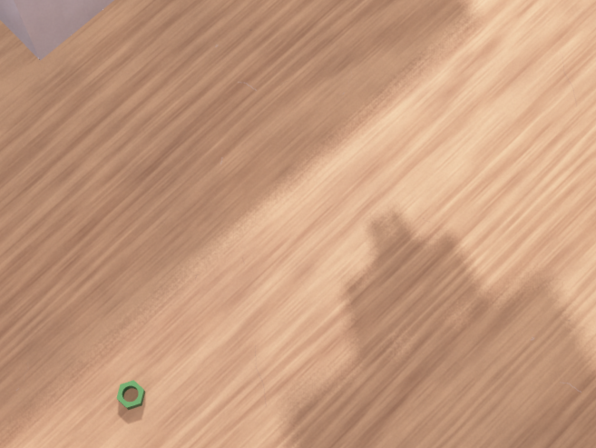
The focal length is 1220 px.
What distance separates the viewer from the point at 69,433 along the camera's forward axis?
2.068 feet

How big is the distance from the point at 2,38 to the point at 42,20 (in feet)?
0.15

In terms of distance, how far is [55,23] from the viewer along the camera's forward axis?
685 millimetres

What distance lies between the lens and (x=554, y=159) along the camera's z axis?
2.230 ft

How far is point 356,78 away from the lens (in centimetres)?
69.7

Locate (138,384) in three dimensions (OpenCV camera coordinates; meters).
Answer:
(-0.083, 0.083, 0.632)

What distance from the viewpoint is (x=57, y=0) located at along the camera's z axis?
66.9 cm

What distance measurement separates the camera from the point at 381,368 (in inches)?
25.23

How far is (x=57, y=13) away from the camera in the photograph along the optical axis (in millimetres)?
678

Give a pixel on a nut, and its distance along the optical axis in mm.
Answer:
(126, 387), 632 mm

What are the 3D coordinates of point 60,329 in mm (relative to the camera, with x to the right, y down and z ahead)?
(-127, 56, 649)

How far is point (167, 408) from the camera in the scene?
63.4 cm

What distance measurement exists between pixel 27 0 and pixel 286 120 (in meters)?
0.15
